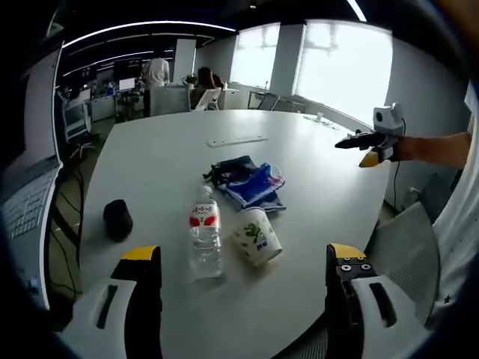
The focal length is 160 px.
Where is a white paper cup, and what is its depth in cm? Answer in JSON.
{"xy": [255, 237], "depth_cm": 22.0}
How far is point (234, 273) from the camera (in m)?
0.217
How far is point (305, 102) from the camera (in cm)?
248.8
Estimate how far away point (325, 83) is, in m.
2.092
